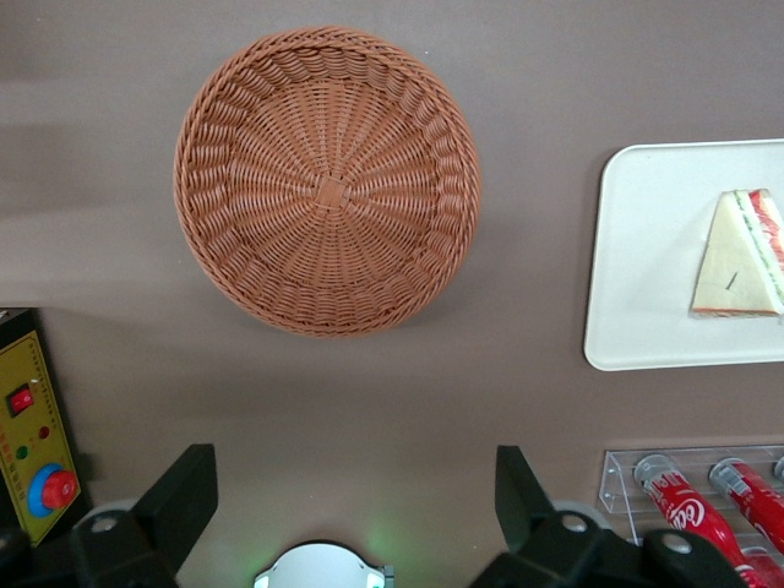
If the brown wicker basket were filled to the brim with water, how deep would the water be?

5 cm

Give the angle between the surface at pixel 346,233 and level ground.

3°

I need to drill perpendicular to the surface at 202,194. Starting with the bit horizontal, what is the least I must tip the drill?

30°

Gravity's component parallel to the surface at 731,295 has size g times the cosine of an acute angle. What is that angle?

5°

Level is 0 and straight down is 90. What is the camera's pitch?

71°

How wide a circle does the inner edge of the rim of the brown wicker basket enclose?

28 cm

